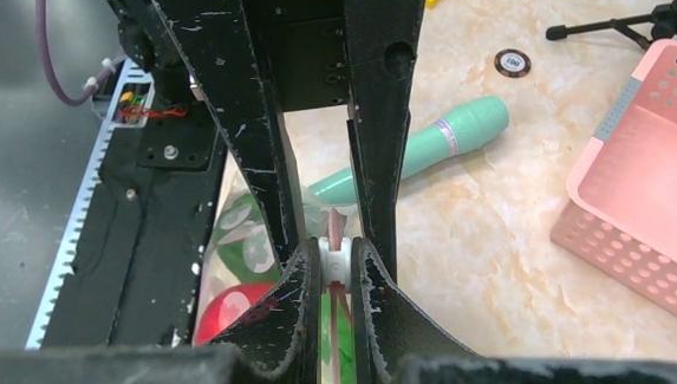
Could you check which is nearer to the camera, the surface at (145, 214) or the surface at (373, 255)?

surface at (373, 255)

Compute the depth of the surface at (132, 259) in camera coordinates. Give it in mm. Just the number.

454

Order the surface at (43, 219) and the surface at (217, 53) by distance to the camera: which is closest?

surface at (217, 53)

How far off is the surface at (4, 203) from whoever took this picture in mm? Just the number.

482

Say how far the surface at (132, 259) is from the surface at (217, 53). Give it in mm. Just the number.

377

